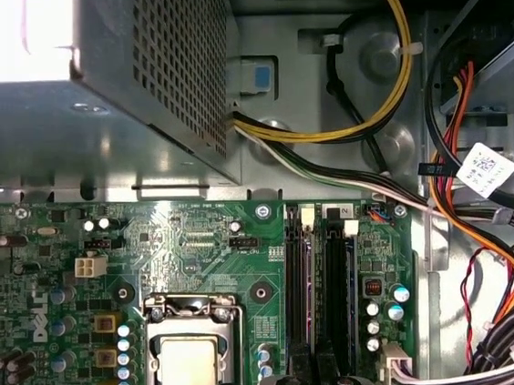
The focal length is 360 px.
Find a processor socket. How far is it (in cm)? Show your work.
Pixel: (193, 329)
Endpoints: (146, 354), (242, 351)
Size in pixels = sqrt((242 - 146)^2 + (354 - 351)^2) = 96 px
True size ≈ 4.9 cm
Depth = focal length * true size / size in pixels = 360 * 4.9 / 96 = 18.4 cm
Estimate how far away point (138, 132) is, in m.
0.084
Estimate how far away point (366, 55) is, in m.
0.204
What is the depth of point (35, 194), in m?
0.201
